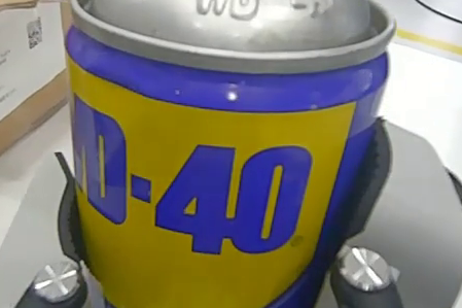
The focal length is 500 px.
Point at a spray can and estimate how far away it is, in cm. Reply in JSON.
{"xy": [228, 62], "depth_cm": 7.5}
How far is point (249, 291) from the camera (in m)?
0.096
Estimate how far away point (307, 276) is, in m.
0.103
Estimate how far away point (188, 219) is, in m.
0.088
